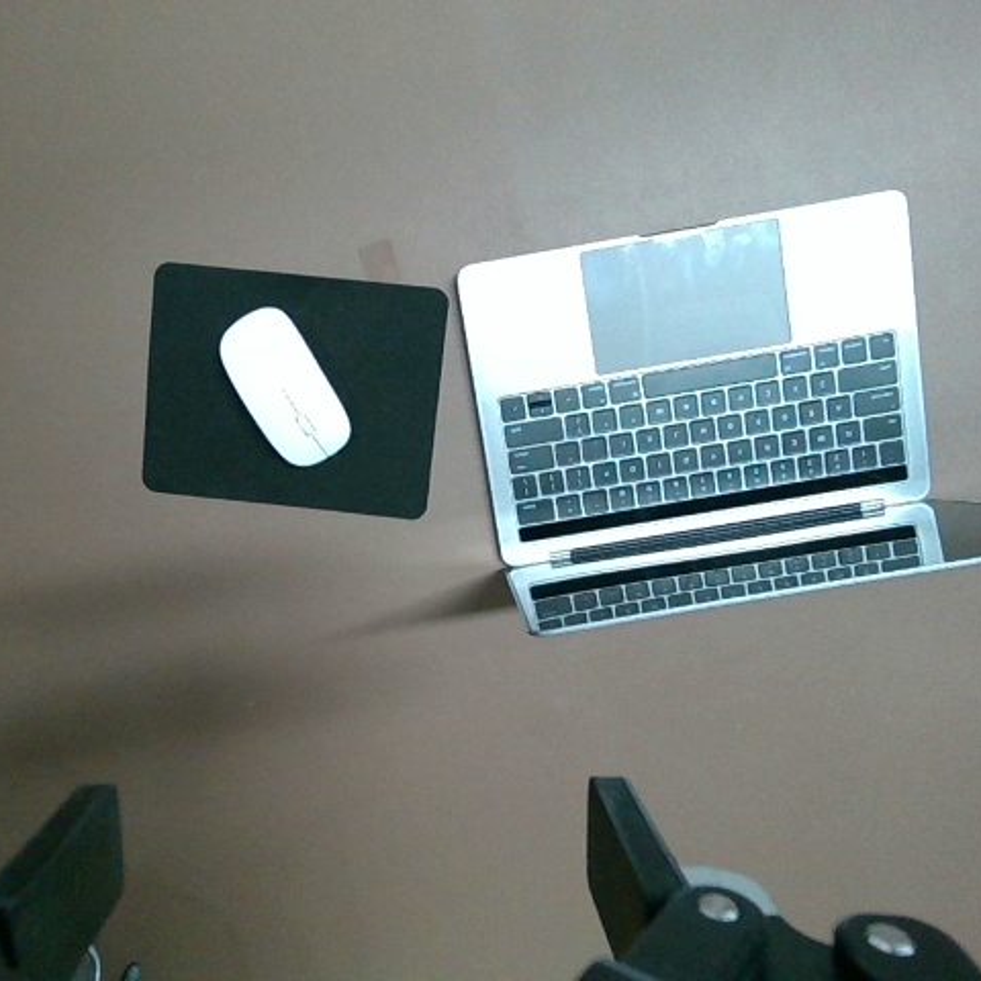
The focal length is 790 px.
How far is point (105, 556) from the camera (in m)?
0.577
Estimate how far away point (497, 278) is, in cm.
53.6
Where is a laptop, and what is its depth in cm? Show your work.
Position in the image: (699, 399)
Edges: (484, 453), (921, 377)
Span in the image = sqrt((921 - 484)^2 + (453 - 377)^2) = 444 px
Physical span: about 30.3 cm
Distance from the camera = focal length * physical span / span in the image = 790 * 30.3 / 444 = 53.9 cm
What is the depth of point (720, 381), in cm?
54.1
